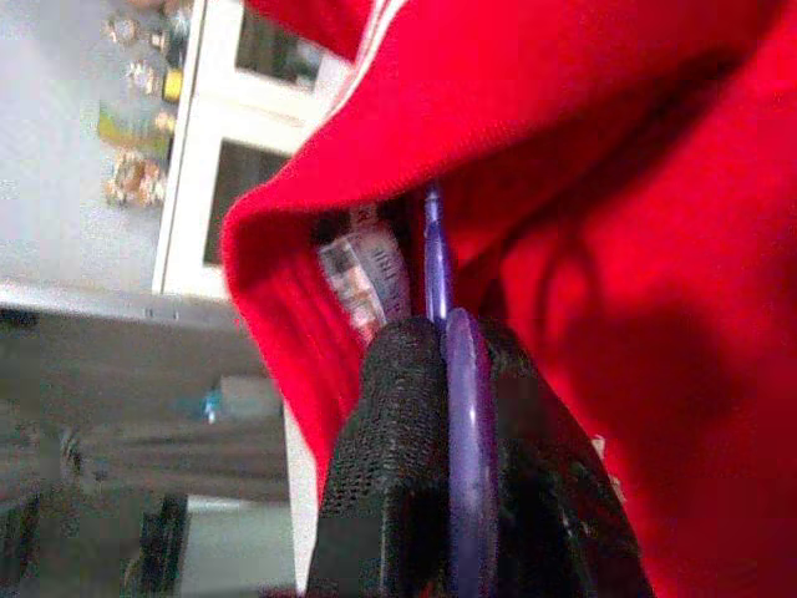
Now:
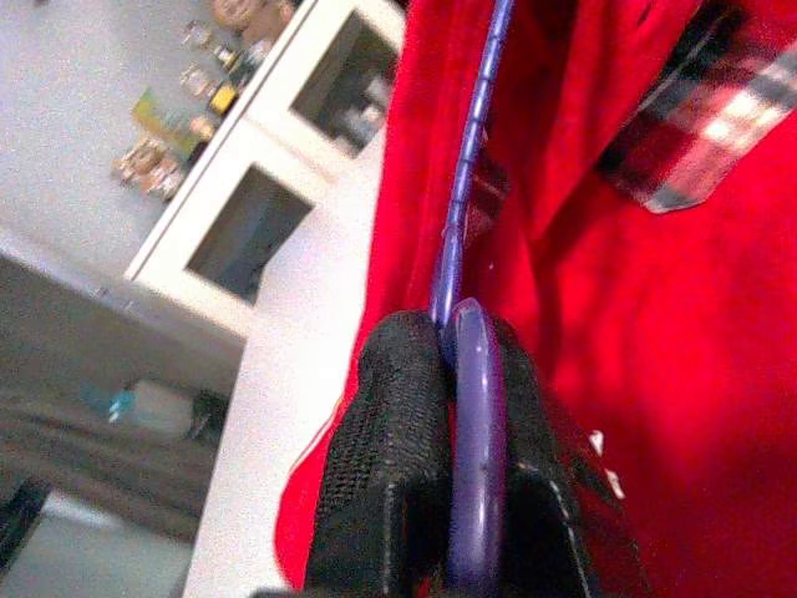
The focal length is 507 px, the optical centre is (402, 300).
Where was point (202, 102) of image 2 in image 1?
[157, 98]
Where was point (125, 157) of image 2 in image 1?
[112, 181]
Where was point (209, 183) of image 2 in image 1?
[192, 174]
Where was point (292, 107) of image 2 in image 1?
[239, 66]
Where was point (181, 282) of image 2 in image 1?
[205, 278]
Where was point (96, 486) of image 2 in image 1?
[214, 481]
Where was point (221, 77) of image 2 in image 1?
[163, 64]
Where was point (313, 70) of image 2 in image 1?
[243, 17]
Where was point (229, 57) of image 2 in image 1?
[162, 40]
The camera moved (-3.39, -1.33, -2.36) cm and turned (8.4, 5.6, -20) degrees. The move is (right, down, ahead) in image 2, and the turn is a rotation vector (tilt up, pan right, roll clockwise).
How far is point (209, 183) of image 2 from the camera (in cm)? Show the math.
Match in image 1: (192, 174)
Lens distortion: small
Without the rotation = (192, 174) rotated by (-8.4, -5.6, 20) degrees = (185, 173)
Parallax in x = 185 - 209 = -24 px
Pixels from centre = 185 - 402 = -217 px
Depth = (focal length * move right - pixels from centre * move ahead) / parallax = (507 * (-3.39) - (-217) * (-2.36)) / (-24) = (-1718.73 - 512.12) / (-24) = -2230.85 / (-24) = 93.0 cm
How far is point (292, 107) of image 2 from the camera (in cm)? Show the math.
Match in image 1: (239, 66)
Lens distortion: small
Without the rotation = (239, 66) rotated by (-8.4, -5.6, 20) degrees = (271, 97)
Parallax in x = 271 - 292 = -21 px
Pixels from centre = 271 - 402 = -131 px
Depth = (focal length * move right - pixels from centre * move ahead) / parallax = (507 * (-3.39) - (-131) * (-2.36)) / (-21) = (-1718.73 - 309.16) / (-21) = -2027.89 / (-21) = 96.6 cm
